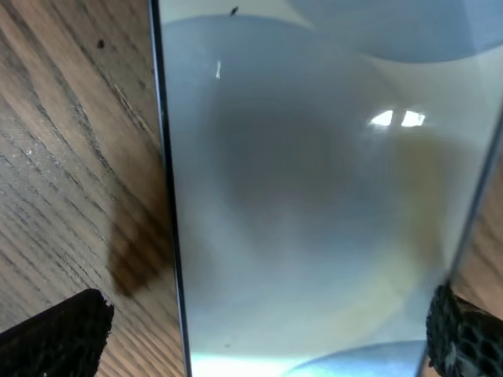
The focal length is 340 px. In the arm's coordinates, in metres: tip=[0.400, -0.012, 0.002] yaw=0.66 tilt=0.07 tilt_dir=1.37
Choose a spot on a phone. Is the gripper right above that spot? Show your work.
Phone: at (336, 101)
Where the gripper would land: (269, 295)
Gap right in the image ≈ 0.015 m
Gap up in the image ≈ 0.055 m
Image right, in the arm's axes = (cos(yaw), sin(yaw)) = (cos(0.66), sin(0.66)) = (0.790, 0.613)
Image up, in the arm's axes = (-sin(yaw), cos(yaw)) = (-0.613, 0.790)
Move = gap right × image right + gap up × image up = 0.015 × (0.790, 0.613) + 0.055 × (-0.613, 0.790) = (-0.022, 0.053) m
New position = tip + move = (0.400, -0.012) + (-0.022, 0.053) = (0.378, 0.041) m
Length of the move = √((-0.022)² + 0.053²) = 0.057 m
Lined up (within 0.02 m)? 0.057 ≥ 0.02, so no
